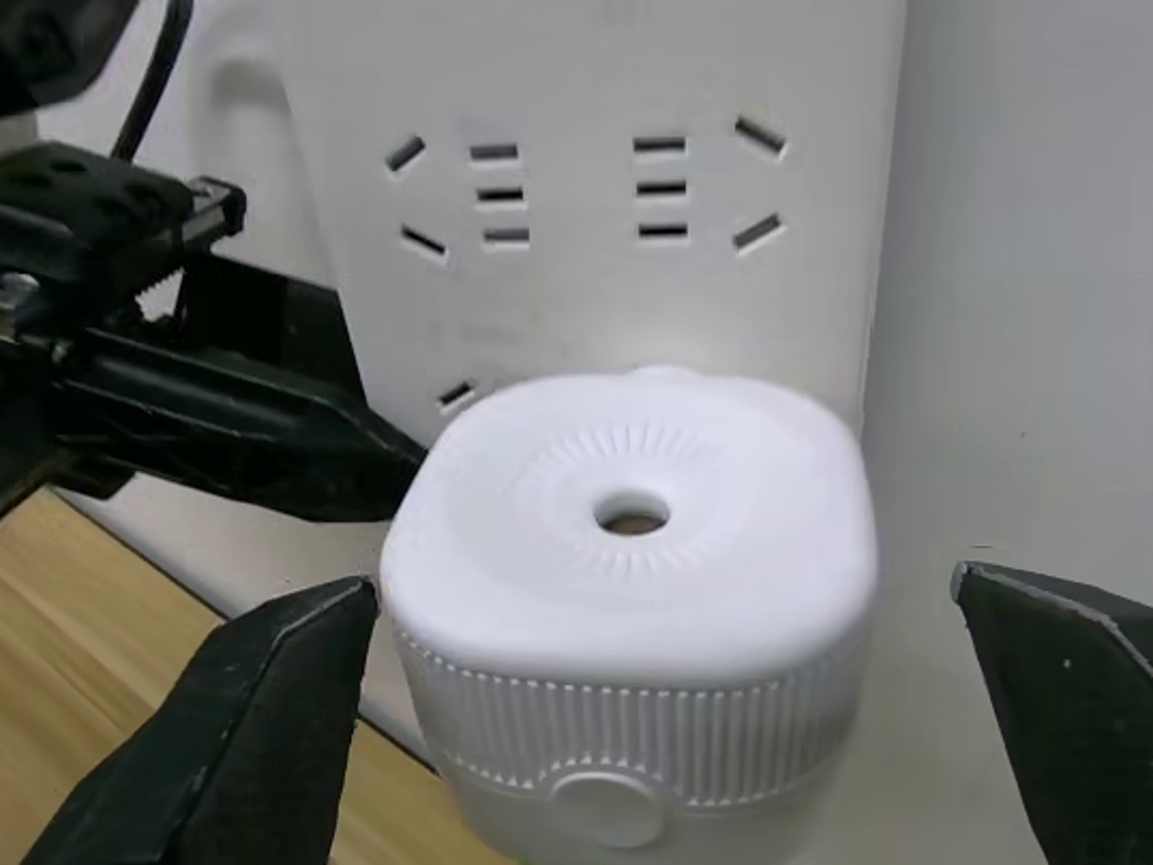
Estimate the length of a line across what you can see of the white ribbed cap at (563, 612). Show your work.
Physical size ≈ 5.3 cm
Endpoints: (383, 589), (861, 651)
Size in the image = √((861 - 383)² + (651 - 589)²) = 482 px
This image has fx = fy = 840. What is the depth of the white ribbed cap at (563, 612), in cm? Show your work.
Depth = focal length × physical size / size in the image = 840 × 5.3 / 482 = 9.2 cm
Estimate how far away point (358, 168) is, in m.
0.122
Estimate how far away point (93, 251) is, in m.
0.138
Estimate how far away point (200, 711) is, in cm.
6.8
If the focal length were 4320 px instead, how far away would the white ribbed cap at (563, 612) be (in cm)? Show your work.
Depth = focal length × physical size / size in the image = 4320 × 5.3 / 482 = 47.5 cm
